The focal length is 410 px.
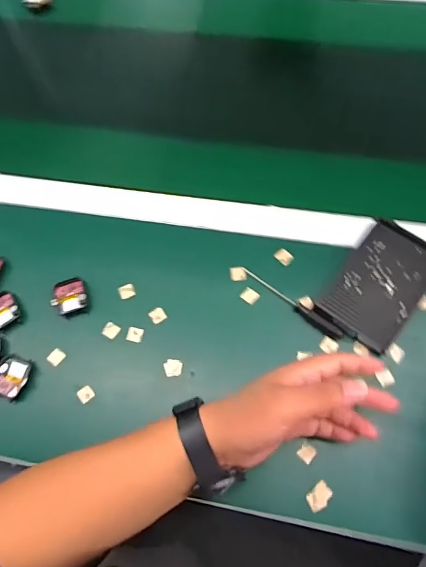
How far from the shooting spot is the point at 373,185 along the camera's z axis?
78.5 centimetres

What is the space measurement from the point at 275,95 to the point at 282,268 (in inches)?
18.84

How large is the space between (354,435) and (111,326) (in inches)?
11.00

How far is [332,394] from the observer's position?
0.998 ft

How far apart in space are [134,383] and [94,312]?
98mm

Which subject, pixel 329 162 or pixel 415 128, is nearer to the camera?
pixel 415 128

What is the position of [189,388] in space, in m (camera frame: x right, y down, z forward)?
(-0.025, 0.114, 0.445)

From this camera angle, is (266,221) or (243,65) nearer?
(266,221)

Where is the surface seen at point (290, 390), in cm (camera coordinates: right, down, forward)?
(5.9, 8.2, 31.5)

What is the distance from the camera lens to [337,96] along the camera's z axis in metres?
0.780

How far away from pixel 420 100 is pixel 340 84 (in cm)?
14.7

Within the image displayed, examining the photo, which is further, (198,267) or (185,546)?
(198,267)

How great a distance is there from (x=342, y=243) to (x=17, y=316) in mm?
389

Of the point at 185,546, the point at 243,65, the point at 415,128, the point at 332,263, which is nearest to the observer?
the point at 185,546

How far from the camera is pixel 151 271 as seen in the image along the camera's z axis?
0.502 metres

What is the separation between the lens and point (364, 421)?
0.365 m

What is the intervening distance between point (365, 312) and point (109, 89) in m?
0.635

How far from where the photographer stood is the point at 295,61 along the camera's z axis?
2.558 feet

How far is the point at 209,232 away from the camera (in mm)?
519

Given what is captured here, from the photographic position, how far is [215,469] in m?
0.319

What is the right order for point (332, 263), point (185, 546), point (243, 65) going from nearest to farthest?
1. point (185, 546)
2. point (332, 263)
3. point (243, 65)

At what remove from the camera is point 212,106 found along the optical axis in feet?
2.669

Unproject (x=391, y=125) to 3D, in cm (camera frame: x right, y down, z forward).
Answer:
(32.3, -28.6, 74.4)
